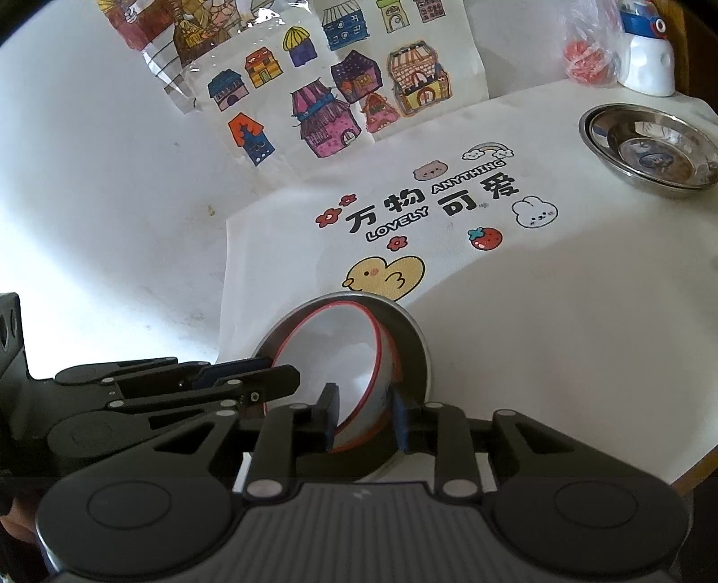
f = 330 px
> Say the depth of the spot at pixel (243, 429).
8.4 centimeters.
> how far apart the spot at pixel (470, 38) and the spot at pixel (450, 330)
roughly 42.4 centimeters
> Need depth of the spot at pixel (450, 330) from the camera.
It's roughly 23.6 centimeters from the lens.
> What depth would a depth sensor at the camera report for the spot at pixel (571, 84)?
35.6 centimeters, roughly.
